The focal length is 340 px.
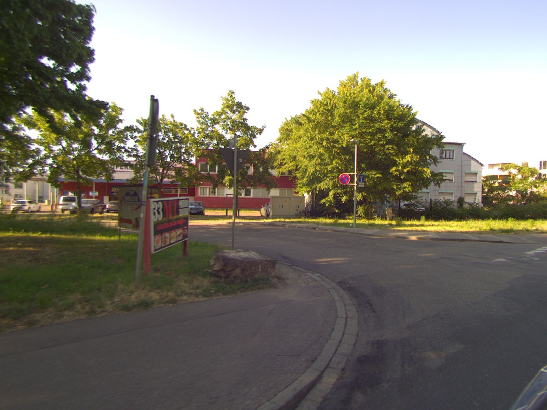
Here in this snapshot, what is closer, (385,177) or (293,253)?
(293,253)

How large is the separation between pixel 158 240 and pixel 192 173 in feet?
76.0

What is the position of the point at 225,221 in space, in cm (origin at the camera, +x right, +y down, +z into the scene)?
(-316, 106, 2250)

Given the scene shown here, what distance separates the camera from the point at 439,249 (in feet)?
35.1

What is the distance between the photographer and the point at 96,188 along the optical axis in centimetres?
4863

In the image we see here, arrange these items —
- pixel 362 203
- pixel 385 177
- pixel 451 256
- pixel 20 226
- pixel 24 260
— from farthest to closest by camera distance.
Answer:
pixel 362 203 > pixel 385 177 > pixel 20 226 > pixel 451 256 > pixel 24 260

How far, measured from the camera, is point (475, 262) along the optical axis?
8564 millimetres

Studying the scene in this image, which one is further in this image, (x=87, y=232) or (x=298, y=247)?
(x=87, y=232)

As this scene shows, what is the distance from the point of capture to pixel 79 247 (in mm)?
8354

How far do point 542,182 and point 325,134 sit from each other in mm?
64514

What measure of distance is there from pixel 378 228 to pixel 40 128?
928 inches

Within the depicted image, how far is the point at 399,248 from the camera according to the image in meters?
11.1

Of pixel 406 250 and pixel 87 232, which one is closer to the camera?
pixel 406 250

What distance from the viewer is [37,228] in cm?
1235

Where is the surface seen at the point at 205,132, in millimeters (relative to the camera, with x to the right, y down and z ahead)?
(-5195, -5347, 25925)

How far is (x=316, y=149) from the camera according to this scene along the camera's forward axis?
24.2 metres

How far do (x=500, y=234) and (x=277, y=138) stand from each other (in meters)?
28.4

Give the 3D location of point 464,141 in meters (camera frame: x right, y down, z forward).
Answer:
(29.75, -9.46, 52.16)

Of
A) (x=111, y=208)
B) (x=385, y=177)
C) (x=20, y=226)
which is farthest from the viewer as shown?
(x=111, y=208)

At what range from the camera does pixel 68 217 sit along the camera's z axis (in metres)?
14.5

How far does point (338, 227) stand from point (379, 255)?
7449 millimetres

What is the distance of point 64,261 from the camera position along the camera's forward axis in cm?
686

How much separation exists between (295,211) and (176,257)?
22.4 meters
